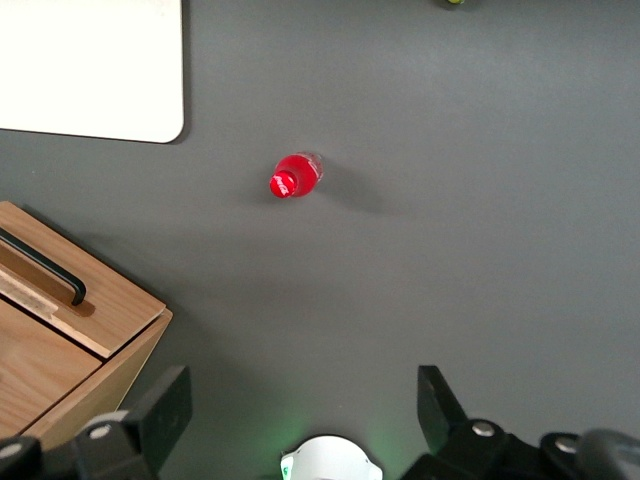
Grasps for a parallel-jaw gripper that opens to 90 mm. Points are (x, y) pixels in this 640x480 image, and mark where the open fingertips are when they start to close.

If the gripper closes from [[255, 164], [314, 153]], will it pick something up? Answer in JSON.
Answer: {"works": false, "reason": "slips"}

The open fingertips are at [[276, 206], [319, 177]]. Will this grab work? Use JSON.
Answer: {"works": true}

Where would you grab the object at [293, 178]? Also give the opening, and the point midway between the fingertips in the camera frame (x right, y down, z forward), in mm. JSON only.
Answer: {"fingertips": [[278, 159], [307, 201]], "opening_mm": 56, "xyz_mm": [-35, -66, 428]}

